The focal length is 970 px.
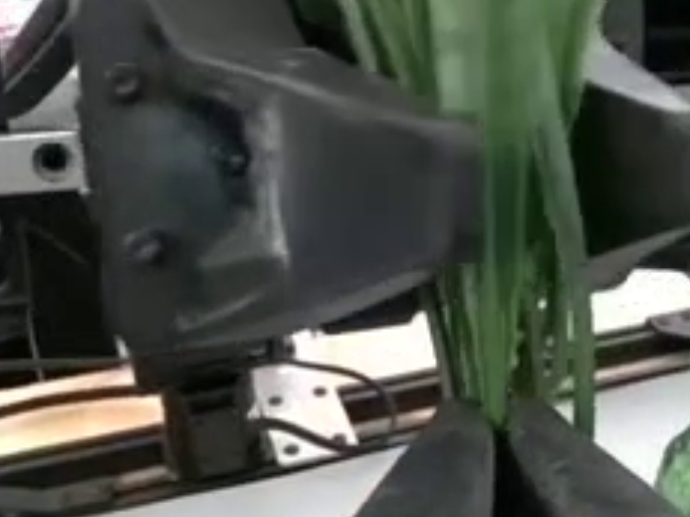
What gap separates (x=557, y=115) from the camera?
109 millimetres

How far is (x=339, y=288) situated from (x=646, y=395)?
0.566m

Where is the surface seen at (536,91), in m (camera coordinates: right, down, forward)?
(0.022, -0.019, 0.108)

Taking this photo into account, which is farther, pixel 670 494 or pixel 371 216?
pixel 670 494

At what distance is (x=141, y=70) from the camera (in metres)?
0.141

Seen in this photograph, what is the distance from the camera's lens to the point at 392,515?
0.074 meters

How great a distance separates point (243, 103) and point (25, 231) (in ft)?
0.204

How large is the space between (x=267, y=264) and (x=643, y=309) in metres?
0.642

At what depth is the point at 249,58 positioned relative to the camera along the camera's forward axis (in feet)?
0.428

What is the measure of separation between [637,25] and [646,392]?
52.0 centimetres

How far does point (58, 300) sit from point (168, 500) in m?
0.426

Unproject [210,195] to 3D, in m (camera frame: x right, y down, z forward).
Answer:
(-0.020, -0.009, 0.144)

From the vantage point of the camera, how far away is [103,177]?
0.476ft

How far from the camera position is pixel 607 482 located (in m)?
0.080

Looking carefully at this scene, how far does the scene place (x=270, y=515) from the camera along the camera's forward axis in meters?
0.559

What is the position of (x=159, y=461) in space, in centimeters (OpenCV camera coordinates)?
(-11.5, 12.7, 60.8)

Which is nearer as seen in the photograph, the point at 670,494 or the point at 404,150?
the point at 404,150

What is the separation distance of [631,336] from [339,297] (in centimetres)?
61.3

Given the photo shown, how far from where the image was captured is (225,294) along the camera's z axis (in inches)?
5.50

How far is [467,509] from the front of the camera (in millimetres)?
75
